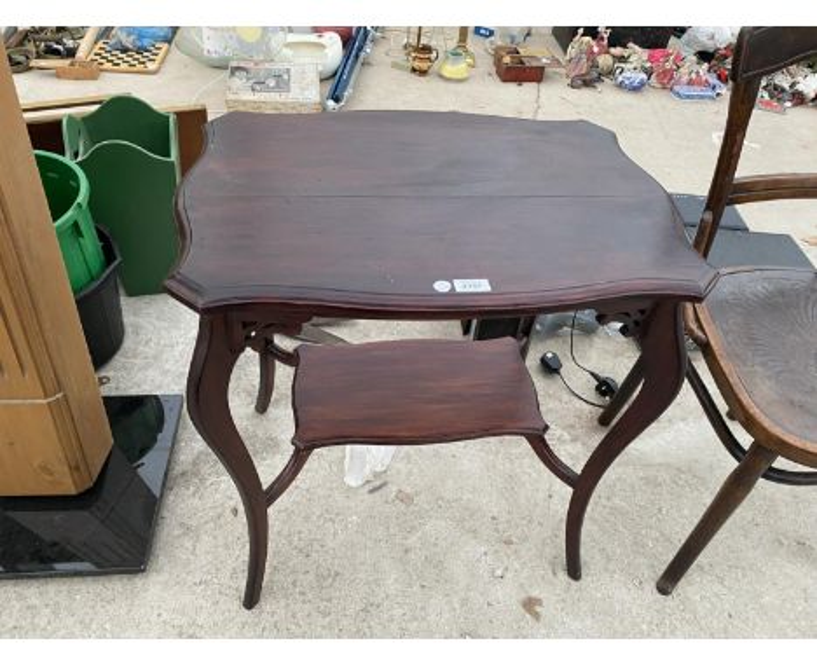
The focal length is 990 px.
Input: Could a parallel gripper set to 0.8 feet close around the small figurine at pixel (582,61)? Yes or no?
Output: yes
Input: Give me the range from the camera to the small figurine at pixel (582,61). I need it in feet.
Output: The camera is 11.2 feet from the small figurine at pixel (582,61).
Input: Quick one: the cardboard box or the green plastic bin at pixel (131,184), which is bigger?
Output: Larger one: the green plastic bin.
Input: So how far away from us is the green plastic bin at pixel (131,184) in this picture? I need it in feet.
Output: That's 7.0 feet.
Input: Can you tell how far the cardboard box is from the camera? I need it in feet.
Output: About 9.6 feet.
